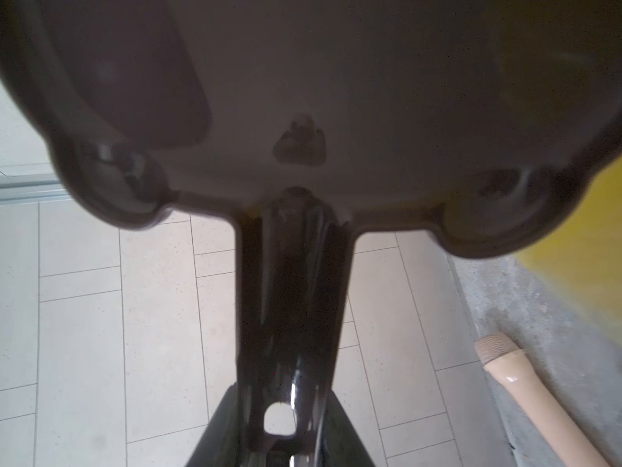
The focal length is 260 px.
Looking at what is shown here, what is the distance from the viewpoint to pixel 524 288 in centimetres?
36.8

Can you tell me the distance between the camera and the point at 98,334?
35.9 cm

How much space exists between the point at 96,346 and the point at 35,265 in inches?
6.50

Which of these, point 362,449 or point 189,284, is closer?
point 362,449

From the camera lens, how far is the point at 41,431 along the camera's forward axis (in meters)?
0.304

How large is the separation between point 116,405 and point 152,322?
0.384 feet

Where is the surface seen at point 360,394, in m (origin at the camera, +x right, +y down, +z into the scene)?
(0.079, 0.249, 0.429)

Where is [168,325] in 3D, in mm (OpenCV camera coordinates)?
(-233, 140, 390)

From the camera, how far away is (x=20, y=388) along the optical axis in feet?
1.025

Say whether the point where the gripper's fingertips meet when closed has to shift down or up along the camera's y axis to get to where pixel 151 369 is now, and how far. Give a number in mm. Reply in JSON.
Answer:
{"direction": "down", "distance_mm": 141}

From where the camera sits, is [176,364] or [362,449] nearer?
[362,449]

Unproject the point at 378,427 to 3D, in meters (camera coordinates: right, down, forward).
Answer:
(0.106, 0.291, 0.420)

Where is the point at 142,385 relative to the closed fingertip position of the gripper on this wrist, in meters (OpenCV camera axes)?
(-0.244, 0.161, 0.264)

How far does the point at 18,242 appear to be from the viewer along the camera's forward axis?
0.369 m

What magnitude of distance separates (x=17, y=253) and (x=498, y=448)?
84.4cm

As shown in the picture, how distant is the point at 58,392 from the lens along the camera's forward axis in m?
0.323

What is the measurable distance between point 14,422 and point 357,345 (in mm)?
525

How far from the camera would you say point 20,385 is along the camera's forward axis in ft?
1.028

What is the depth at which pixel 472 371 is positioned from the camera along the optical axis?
483mm

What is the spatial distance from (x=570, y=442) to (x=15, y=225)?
81.4cm

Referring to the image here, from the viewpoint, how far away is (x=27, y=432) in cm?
29.9

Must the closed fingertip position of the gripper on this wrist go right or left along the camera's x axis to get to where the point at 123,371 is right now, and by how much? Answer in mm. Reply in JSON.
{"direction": "left", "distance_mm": 275}

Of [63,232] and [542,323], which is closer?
[542,323]

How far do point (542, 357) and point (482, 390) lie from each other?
0.162 m

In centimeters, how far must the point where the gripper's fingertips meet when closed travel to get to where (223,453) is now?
4.1
